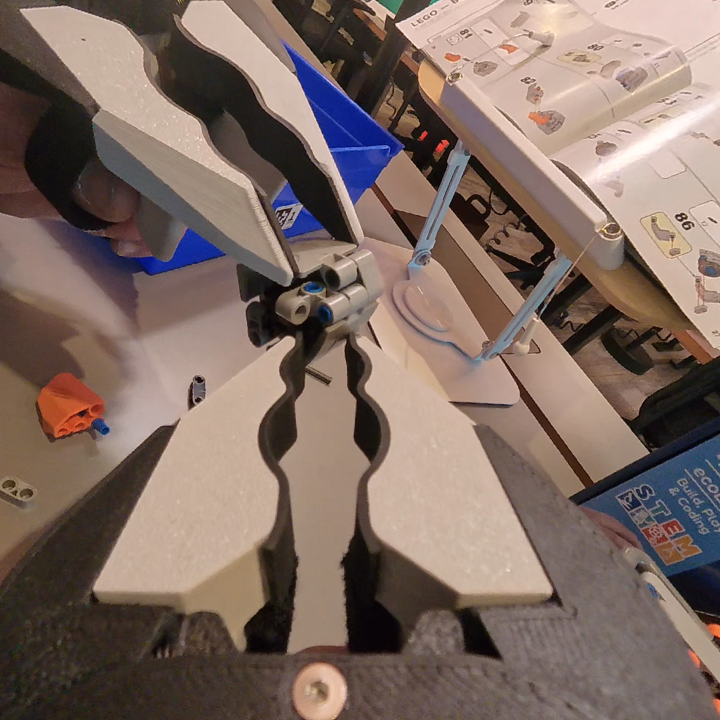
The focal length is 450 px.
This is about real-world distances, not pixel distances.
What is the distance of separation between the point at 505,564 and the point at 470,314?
48.5cm

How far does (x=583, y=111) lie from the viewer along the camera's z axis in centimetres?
35.4

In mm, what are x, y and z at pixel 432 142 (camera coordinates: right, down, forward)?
(378, -1179, 2564)

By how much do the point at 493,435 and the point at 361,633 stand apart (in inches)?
7.31

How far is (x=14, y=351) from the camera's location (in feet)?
0.75

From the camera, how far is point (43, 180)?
0.15 metres

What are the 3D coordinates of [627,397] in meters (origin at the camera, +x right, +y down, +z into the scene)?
(1.537, 0.229, 2.760)

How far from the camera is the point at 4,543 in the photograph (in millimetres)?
173

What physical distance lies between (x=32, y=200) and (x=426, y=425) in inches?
8.49

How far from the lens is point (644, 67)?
0.36 metres

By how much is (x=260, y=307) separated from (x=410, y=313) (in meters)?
0.33

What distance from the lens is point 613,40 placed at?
38.5 cm

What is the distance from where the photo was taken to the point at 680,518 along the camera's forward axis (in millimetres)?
291

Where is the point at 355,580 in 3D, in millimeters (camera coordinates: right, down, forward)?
(-4, 123, 246)

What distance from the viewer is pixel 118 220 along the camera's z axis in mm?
151

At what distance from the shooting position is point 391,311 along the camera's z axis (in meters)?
0.45

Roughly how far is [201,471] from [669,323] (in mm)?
308
